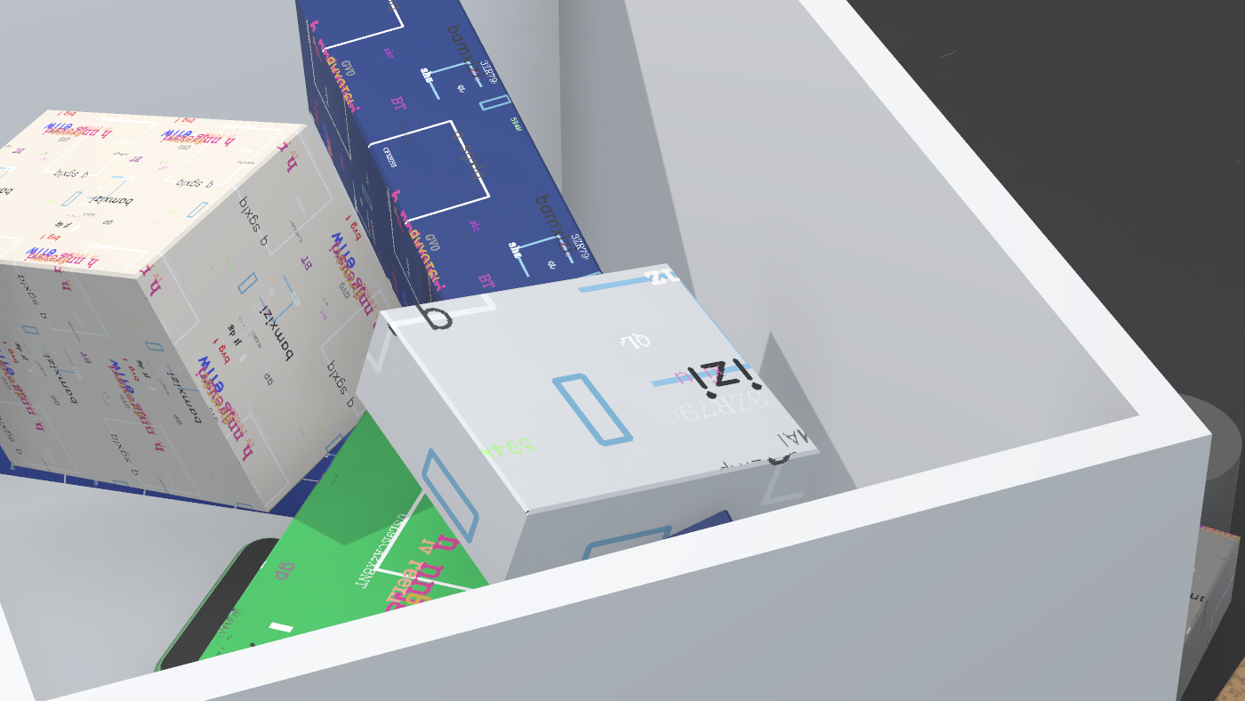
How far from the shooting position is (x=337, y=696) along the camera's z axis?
63.7 cm

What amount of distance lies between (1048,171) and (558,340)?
0.417m

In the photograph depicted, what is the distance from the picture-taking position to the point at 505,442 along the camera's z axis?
739 millimetres

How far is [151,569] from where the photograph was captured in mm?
981

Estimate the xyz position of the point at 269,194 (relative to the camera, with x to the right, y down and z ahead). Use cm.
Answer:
(-8.7, -3.9, 80.7)

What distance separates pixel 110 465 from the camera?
85.4 cm

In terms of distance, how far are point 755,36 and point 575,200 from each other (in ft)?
0.657

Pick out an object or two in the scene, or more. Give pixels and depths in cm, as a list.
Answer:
- box (180, 304): 79.0 cm

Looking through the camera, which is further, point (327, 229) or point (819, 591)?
point (327, 229)

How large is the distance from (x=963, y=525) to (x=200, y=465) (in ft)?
0.754

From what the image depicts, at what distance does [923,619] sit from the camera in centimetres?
68.7

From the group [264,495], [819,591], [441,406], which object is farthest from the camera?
[264,495]

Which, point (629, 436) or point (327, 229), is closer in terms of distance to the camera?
point (629, 436)

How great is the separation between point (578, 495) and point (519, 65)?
32.1cm

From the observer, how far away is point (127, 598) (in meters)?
0.971

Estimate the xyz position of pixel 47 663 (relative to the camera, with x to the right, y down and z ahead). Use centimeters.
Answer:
(-16.7, 9.1, 94.9)

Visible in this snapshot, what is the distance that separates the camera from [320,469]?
0.949 m

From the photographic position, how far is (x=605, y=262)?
3.397ft
